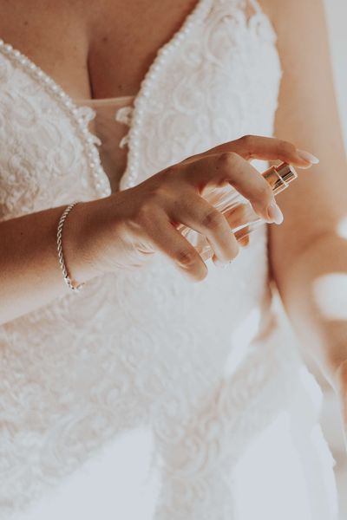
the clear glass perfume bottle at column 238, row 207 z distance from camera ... 70.6 centimeters
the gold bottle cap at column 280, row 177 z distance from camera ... 68.3 centimeters
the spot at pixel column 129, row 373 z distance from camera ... 88.9 centimeters
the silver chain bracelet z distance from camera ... 75.4 centimeters
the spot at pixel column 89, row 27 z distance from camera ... 91.3 centimeters
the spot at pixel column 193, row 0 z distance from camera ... 92.1 centimeters
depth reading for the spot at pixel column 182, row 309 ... 89.9 centimeters
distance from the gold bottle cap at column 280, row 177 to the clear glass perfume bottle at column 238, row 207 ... 4.0 centimeters
